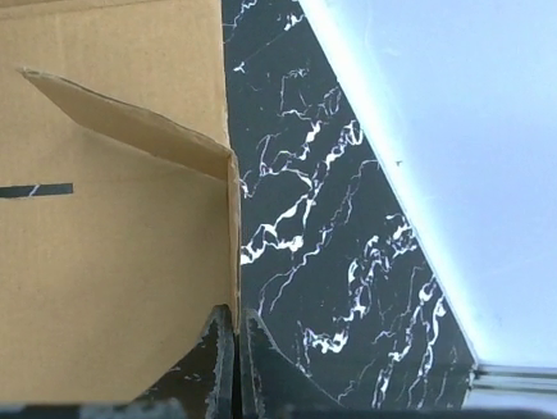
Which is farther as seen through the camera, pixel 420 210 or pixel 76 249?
pixel 420 210

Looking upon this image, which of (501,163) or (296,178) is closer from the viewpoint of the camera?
(296,178)

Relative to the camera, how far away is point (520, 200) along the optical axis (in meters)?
0.570

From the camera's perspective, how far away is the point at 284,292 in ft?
1.414

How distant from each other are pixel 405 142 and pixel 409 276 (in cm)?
15.4

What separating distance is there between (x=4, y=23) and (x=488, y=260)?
0.595m

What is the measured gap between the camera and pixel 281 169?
0.455 m

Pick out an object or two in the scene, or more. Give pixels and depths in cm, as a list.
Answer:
- paper box (19, 260): 18.2 cm

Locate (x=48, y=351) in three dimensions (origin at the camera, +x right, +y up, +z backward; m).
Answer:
(-0.086, -0.053, -0.178)

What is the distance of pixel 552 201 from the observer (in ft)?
1.819

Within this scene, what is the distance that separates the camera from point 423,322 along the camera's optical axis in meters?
0.605

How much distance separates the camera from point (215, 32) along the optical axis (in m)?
0.182

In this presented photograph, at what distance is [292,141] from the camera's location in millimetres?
475

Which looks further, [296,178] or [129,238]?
[296,178]

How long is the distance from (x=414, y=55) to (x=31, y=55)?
42.8 centimetres

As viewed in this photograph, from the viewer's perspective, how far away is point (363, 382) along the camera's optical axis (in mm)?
493

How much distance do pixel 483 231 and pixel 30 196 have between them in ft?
1.803

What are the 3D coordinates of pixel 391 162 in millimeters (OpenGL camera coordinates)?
(131, 54, -607)
